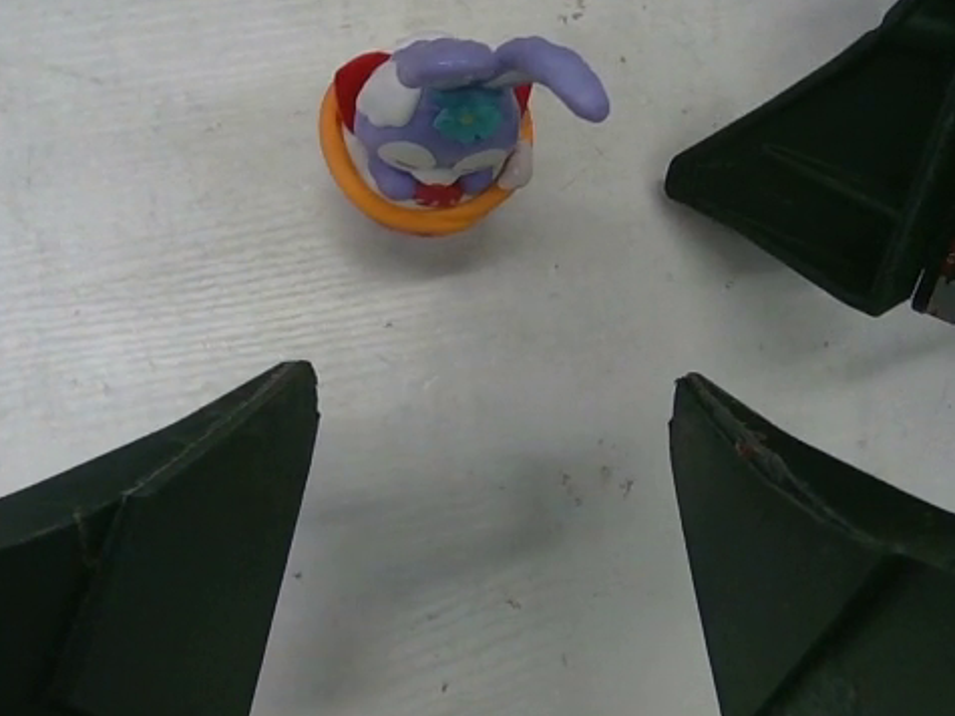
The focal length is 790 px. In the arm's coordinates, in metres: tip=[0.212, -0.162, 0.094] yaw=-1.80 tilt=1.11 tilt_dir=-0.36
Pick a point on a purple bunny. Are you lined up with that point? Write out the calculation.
Purple bunny: pixel (437, 111)
Where the gripper would land if lowered vertically: (433, 413)
Gap right in the picture: about -0.012 m
Gap up in the picture: about 0.055 m
Picture right, in the arm's axes = (cos(yaw), sin(yaw)) = (cos(-1.80), sin(-1.80)) = (-0.227, -0.974)
Picture up, in the arm's axes = (-sin(yaw), cos(yaw)) = (0.974, -0.227)
Move = gap right * picture right + gap up * picture up = -0.012 * (-0.227, -0.974) + 0.055 * (0.974, -0.227) = (0.056, -0.001) m
Goal = tip + move = (0.212, -0.162) + (0.056, -0.001) = (0.268, -0.163) m
Distance to move = sqrt(0.056^2 + (-0.001)^2) = 0.056 m
Lined up (within 0.02 m)? 0.056 >= 0.02, so no
